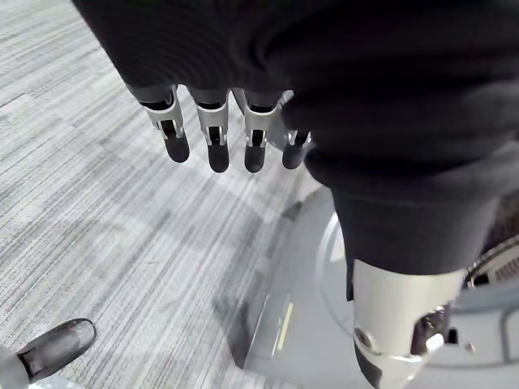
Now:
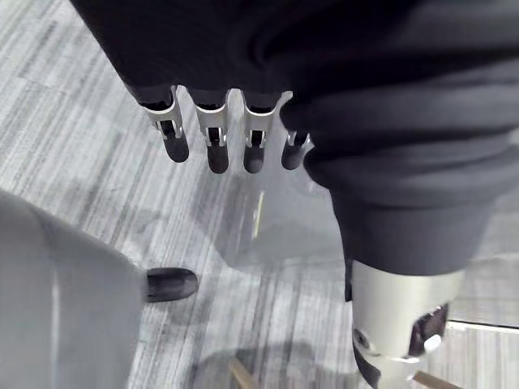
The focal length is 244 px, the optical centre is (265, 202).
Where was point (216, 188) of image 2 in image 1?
[240, 278]
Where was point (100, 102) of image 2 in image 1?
[161, 179]
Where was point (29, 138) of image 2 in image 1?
[90, 199]
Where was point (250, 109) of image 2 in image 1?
on the gripper
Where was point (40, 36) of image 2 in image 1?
[128, 112]
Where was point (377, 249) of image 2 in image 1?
on the gripper
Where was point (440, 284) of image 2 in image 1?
on the gripper
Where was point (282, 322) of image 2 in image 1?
out of view
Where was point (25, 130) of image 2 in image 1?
[90, 190]
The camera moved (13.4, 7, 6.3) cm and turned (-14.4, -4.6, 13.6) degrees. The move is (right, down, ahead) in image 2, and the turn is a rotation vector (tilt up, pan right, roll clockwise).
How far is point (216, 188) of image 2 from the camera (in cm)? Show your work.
Same point in image 1: (240, 278)
Lens distortion: small
With the camera's turn undone = (240, 278) rotated by (14.4, 4.6, -13.6) degrees = (271, 216)
Shift in x = 271 − 216 = 55 px
Pixels from centre = 271 − 265 = 6 px
Depth = (focal length × move right − pixels from centre × move ahead) ÷ shift = (244 × 13.4 − 6 × 6.3) ÷ 55 = (3269.6 − 37.8) ÷ 55 = 3231.8 ÷ 55 = 58.8 cm
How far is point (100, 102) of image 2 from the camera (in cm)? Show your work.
Same point in image 1: (161, 179)
Lens distortion: small
With the camera's turn undone = (161, 179) rotated by (14.4, 4.6, -13.6) degrees = (170, 140)
Shift in x = 170 − 100 = 70 px
Pixels from centre = 170 − 265 = -95 px
Depth = (focal length × move right − pixels from centre × move ahead) ÷ shift = (244 × 13.4 − (-95) × 6.3) ÷ 70 = (3269.6 − (-598.5)) ÷ 70 = 3868.1 ÷ 70 = 55.3 cm
